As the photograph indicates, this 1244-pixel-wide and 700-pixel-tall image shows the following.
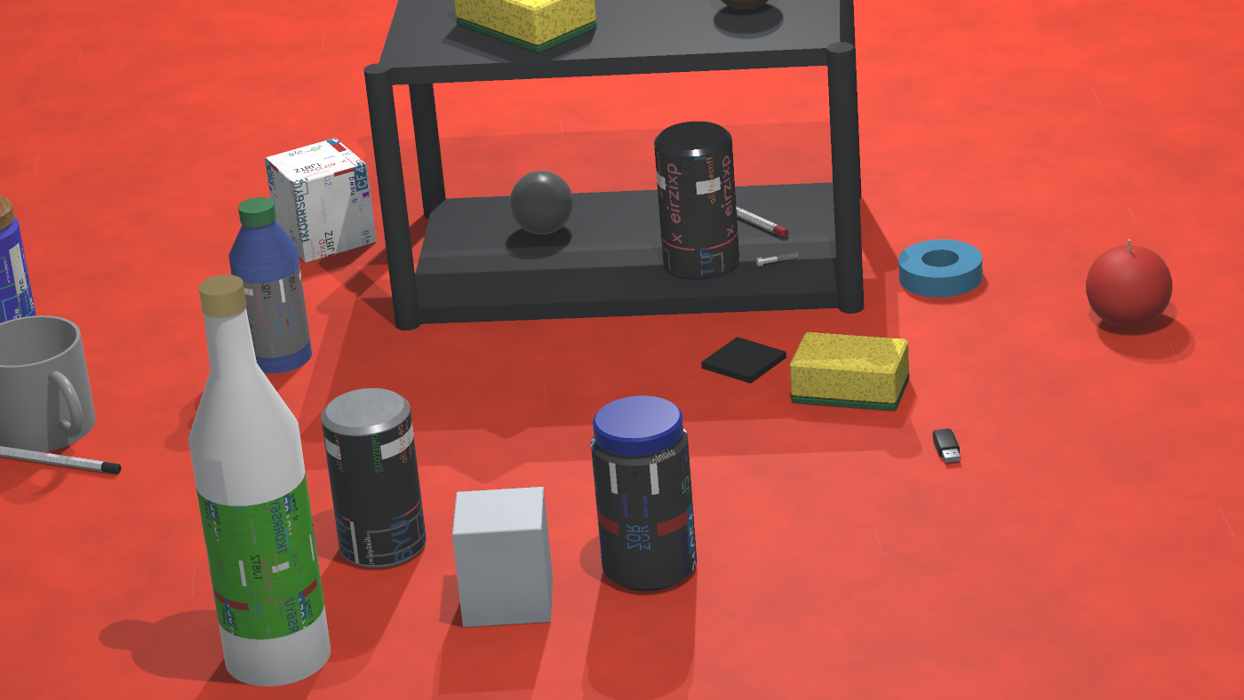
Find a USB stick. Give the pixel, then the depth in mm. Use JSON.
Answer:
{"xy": [946, 445], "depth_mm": 2379}

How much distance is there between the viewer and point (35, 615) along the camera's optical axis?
7.478 feet

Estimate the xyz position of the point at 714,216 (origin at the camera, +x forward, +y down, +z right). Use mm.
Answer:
(2611, -114, 79)

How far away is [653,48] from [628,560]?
1.621 feet

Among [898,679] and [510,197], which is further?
[510,197]

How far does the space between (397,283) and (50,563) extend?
1.391 feet

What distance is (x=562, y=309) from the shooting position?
262.4 centimetres

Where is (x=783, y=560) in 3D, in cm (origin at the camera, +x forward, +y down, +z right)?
(226.9, 15.5, 11.9)

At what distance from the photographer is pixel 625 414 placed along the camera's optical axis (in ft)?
7.261

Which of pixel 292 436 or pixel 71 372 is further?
pixel 71 372

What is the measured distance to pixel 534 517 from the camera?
2.195 m

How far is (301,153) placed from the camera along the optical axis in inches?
109.30

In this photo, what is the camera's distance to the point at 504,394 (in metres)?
2.519

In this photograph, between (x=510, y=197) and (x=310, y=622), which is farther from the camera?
(x=510, y=197)

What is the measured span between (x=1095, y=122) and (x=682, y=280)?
49.3cm

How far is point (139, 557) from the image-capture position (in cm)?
234.0

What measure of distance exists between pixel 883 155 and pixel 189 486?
0.786m

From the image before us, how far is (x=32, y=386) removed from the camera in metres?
2.464
